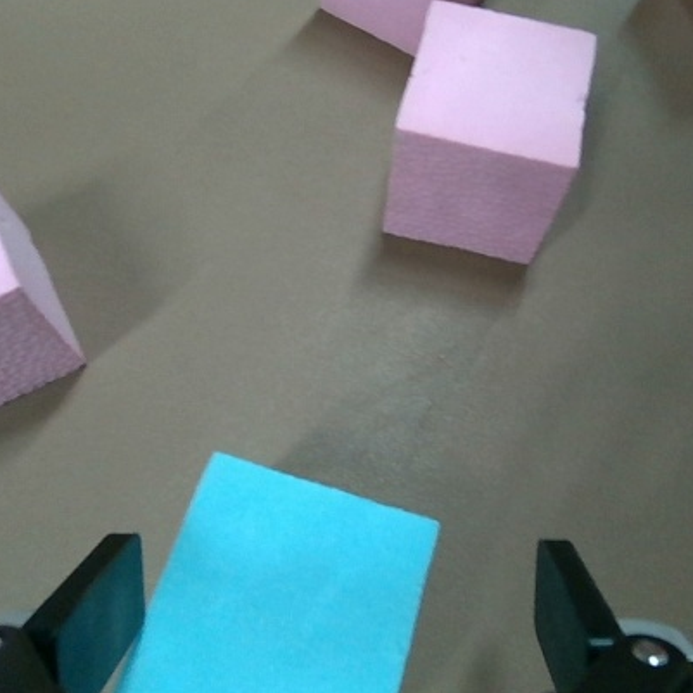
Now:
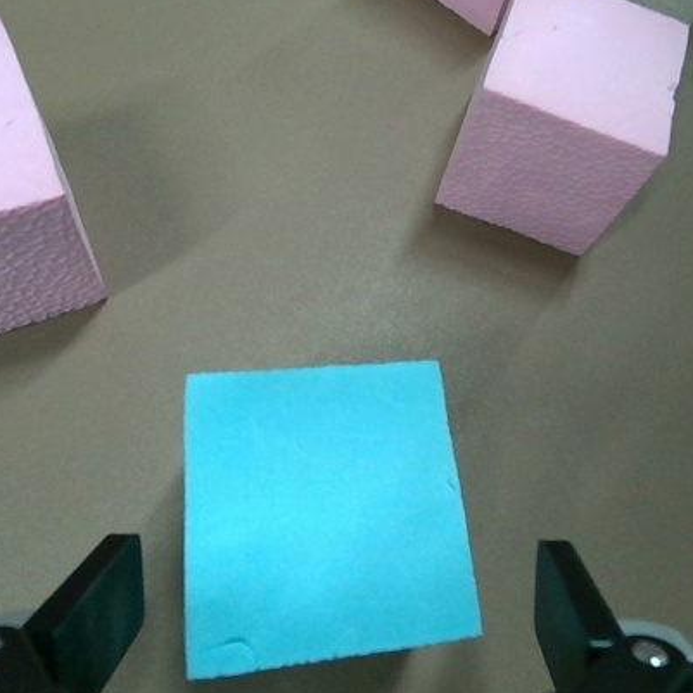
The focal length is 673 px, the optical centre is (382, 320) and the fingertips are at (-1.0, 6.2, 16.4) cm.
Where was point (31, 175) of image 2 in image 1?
out of view
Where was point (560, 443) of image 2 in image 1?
[522, 446]
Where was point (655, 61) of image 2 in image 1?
[563, 75]
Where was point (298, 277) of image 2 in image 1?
[259, 320]
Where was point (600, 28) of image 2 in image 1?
[507, 52]
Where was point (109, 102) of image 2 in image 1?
[73, 181]
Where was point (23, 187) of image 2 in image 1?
out of view
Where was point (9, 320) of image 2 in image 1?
out of view
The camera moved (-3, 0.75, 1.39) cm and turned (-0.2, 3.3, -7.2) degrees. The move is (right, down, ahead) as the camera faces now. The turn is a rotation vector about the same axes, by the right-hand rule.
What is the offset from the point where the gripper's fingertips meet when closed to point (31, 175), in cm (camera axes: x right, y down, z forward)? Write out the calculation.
Same point in image 1: out of view, so can't triangulate
Depth by eye ≈ 16.1 cm
Right of the camera = (x - centre x) × depth / focal length = (31 - 382) × 16.1 / 673 = -8.4 cm
Down from the camera = (y - centre y) × depth / focal length = (175 - 320) × 16.1 / 673 = -3.5 cm
Offset = (right, down, depth) - fingertips = (-8.4, -3.5, 16.1) - (-1.0, 6.2, 16.4) = (-7.4, -9.7, -0.3) cm
Between the fingers? no
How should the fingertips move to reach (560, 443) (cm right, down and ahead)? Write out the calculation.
Same point in image 1: (522, 446)
Lens distortion: small
With the camera's turn undone = (522, 446) rotated by (0.2, -3.3, 7.2) degrees = (466, 456)
Parallax in x = 466 - 560 = -94 px
Pixels from centre = 466 - 382 = 84 px
Depth = (focal length × move right - pixels from centre × move ahead) / parallax = (673 × (-3) - 84 × 1.39) / (-94) = (-2019 - 116.76) / (-94) = -2135.76 / (-94) = 22.7 cm
Right of the camera = (x - centre x) × depth / focal length = (560 - 382) × 22.7 / 673 = 6.0 cm
Down from the camera = (y - centre y) × depth / focal length = (443 - 320) × 22.7 / 673 = 4.1 cm
Offset = (right, down, depth) - fingertips = (6.0, 4.1, 22.7) - (-1.0, 6.2, 16.4) = (7.0, -2.1, 6.3) cm
Between the fingers? no
